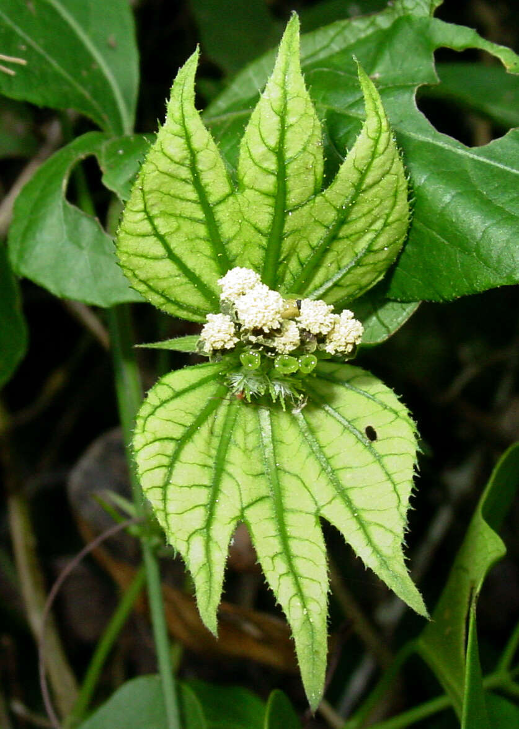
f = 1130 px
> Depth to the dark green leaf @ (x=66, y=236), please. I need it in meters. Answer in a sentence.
Along the camera's viewing axis, the dark green leaf @ (x=66, y=236) is 0.169m out.
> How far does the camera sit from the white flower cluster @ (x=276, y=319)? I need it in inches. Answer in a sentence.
The white flower cluster @ (x=276, y=319) is at a depth of 5.5in.
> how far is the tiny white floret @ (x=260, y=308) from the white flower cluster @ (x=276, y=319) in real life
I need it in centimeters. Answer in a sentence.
The distance from the white flower cluster @ (x=276, y=319) to the tiny white floret @ (x=260, y=308) is 0.3cm.
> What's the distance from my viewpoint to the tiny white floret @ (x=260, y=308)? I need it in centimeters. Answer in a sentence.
The depth of the tiny white floret @ (x=260, y=308) is 13.9cm.
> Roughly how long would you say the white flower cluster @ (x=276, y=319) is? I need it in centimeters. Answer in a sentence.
Based on the photo, the length of the white flower cluster @ (x=276, y=319) is estimated at 1.9cm.
